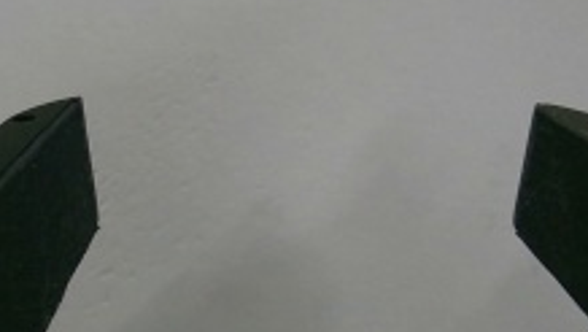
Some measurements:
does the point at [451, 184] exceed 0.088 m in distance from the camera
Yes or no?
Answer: Yes.
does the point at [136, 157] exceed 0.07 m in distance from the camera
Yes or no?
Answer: Yes.
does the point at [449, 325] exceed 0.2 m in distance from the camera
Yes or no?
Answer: No.
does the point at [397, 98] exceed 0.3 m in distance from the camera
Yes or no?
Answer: No.
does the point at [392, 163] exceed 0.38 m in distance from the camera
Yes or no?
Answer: No.
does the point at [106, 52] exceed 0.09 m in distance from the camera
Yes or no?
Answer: Yes.
